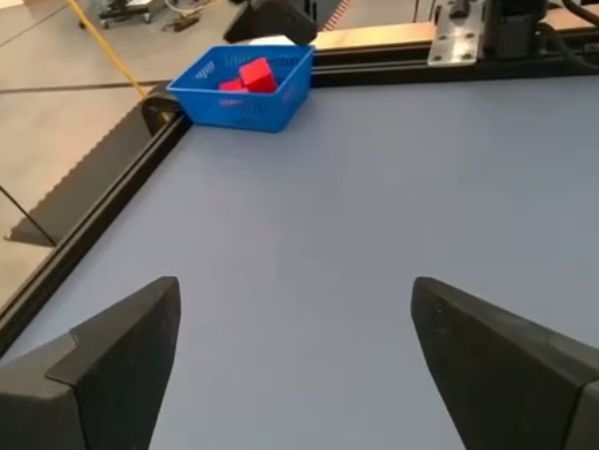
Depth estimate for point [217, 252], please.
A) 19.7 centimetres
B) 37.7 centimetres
B
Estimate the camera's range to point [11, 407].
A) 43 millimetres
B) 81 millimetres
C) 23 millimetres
A
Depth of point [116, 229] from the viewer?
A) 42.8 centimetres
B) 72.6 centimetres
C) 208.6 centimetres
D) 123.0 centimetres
A
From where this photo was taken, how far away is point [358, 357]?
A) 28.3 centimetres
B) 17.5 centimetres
A
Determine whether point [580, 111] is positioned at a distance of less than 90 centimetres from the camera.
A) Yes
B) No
A
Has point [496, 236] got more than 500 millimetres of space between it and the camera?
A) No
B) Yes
A
